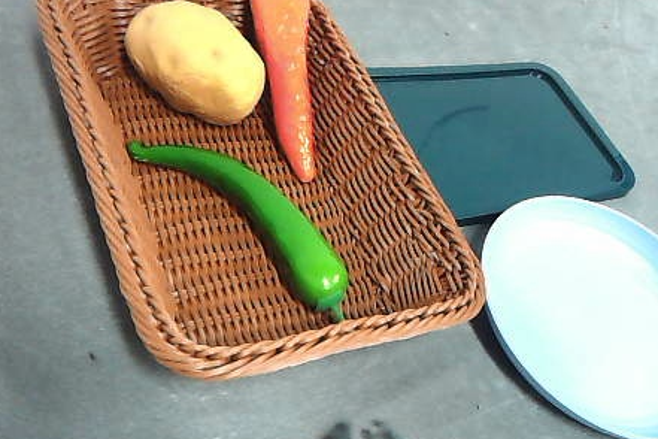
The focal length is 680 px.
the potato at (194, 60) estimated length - 3.5 inches
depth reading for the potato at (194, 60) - 16.2 inches
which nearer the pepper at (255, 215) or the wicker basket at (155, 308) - the wicker basket
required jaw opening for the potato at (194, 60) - 2.5 inches
